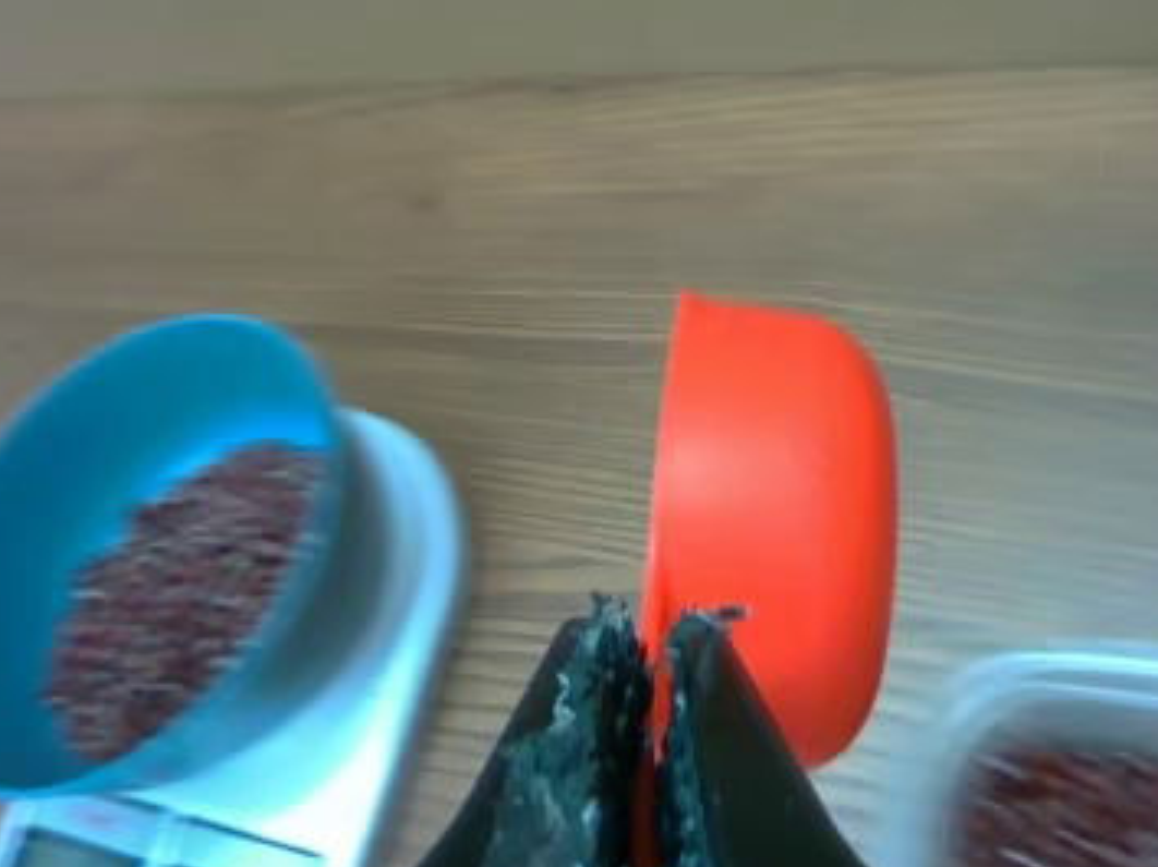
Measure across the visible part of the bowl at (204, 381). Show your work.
True size ≈ 16.4 cm
Edges: (55, 792), (198, 316)
Apparent size = √((198 - 55)² + (792 - 316)²) = 497 px
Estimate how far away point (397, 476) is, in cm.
41.7
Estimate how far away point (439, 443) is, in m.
0.47
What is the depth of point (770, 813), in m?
0.06
